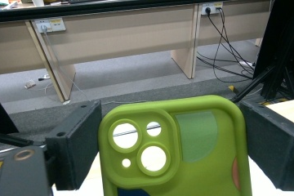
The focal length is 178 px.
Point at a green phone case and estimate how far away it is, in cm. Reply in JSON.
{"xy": [174, 151], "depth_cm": 8.8}
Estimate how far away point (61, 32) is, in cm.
130.1
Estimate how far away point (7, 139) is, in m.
1.066
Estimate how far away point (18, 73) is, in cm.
206.3
